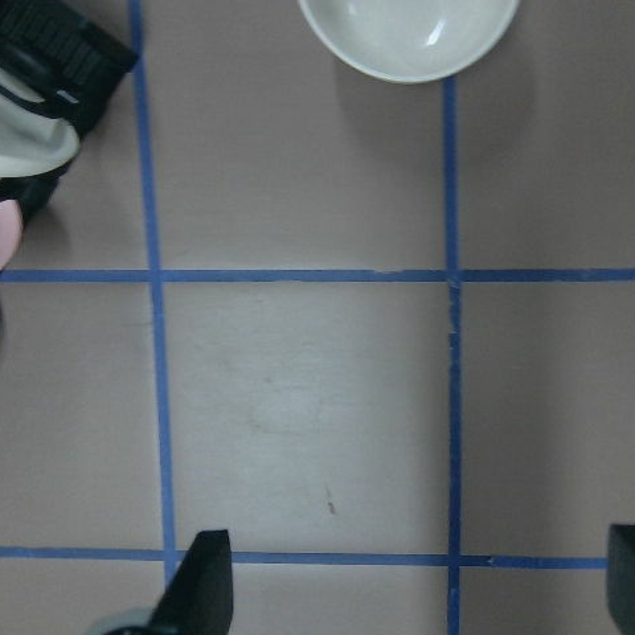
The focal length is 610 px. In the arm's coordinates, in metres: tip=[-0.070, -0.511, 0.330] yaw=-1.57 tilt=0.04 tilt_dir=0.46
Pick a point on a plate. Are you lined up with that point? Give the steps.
Plate: pixel (397, 40)
Spot straight below the gripper: (394, 360)
Error right in the picture ≈ 0.006 m
Error up in the picture ≈ 0.242 m
Picture right, in the arm's axes = (cos(yaw), sin(yaw)) = (cos(-1.57), sin(-1.57)) = (0.001, -1.000)
Picture up, in the arm's axes = (-sin(yaw), cos(yaw)) = (1.000, 0.001)
Move = error right × picture right + error up × picture up = 0.006 × (0.001, -1.000) + 0.242 × (1.000, 0.001) = (0.242, -0.006) m
Target = tip + move = (-0.070, -0.511) + (0.242, -0.006) = (0.172, -0.517) m
Distance to move = √(0.242² + (-0.006)²) = 0.242 m
Lined up (within 0.02 m)? 0.242 ≥ 0.02, so no
